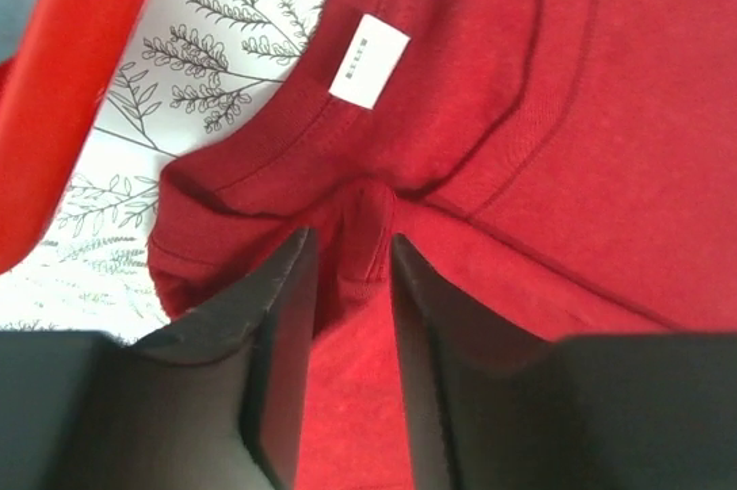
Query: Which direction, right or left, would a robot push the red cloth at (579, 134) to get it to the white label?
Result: Left.
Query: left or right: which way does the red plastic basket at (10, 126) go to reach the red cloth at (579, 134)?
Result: Right.
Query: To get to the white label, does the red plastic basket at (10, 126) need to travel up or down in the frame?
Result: Up.
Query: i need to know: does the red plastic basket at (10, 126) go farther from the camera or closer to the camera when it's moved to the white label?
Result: Farther.
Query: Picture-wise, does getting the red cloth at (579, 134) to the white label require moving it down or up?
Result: Up.
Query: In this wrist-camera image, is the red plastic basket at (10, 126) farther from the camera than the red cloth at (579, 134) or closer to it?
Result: Closer.
